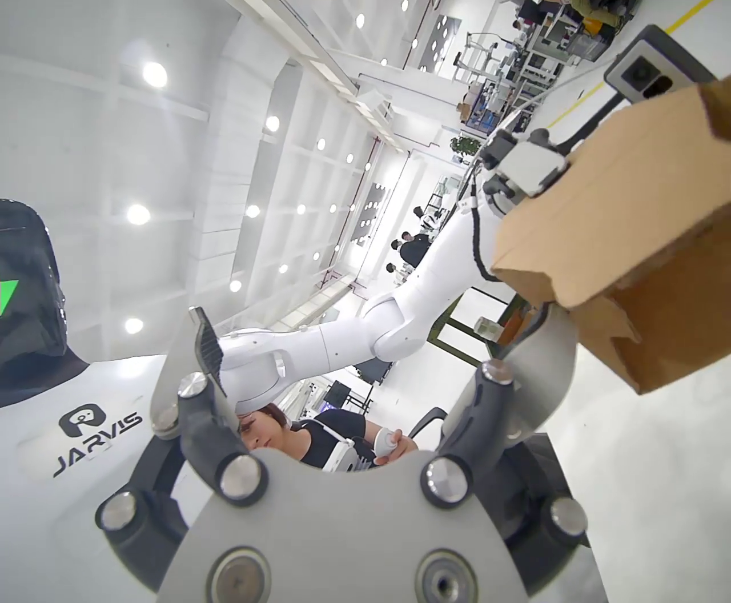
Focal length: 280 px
depth of the surface at column 424, row 86 - 4.4 m.
the surface at column 108, row 291 observed depth - 3.6 m.
the surface at column 95, row 289 camera depth - 3.5 m.
